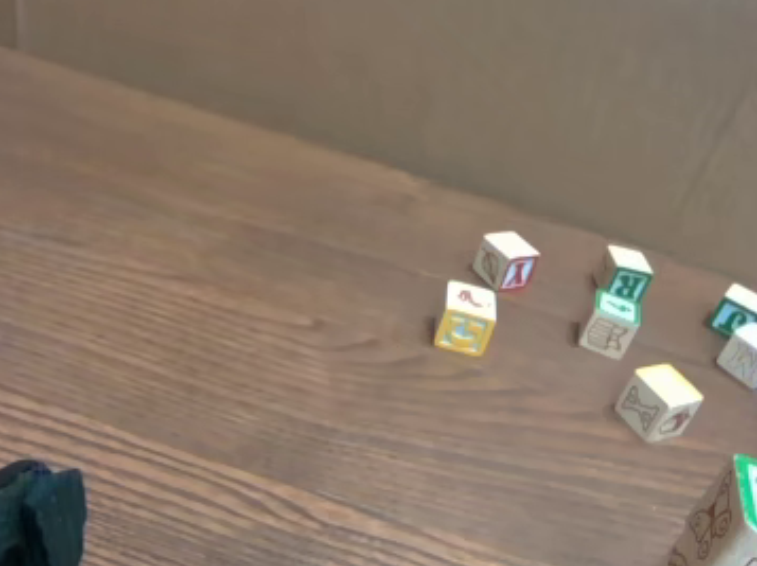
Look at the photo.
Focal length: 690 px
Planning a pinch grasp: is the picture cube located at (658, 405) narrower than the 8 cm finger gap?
yes
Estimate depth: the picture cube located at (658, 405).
About 38.1 cm.
